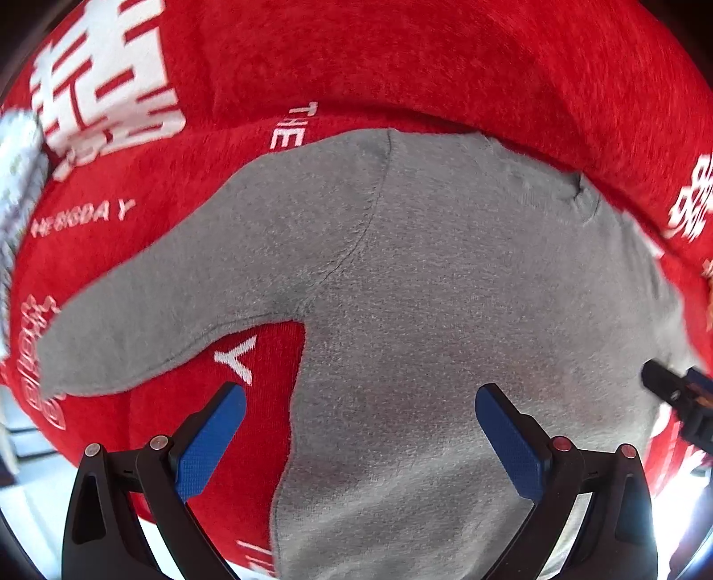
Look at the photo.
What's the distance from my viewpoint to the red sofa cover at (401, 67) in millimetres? about 170mm
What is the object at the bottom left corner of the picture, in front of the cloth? It is a black gripper finger with a blue pad.
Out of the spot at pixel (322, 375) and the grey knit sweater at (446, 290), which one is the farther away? the grey knit sweater at (446, 290)
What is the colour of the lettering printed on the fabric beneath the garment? The lettering is white.
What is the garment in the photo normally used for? It is normally worn on the upper body for warmth.
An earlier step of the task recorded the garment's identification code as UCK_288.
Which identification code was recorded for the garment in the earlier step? The recorded identification code was UCK_288.
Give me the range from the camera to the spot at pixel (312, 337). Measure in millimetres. about 163mm
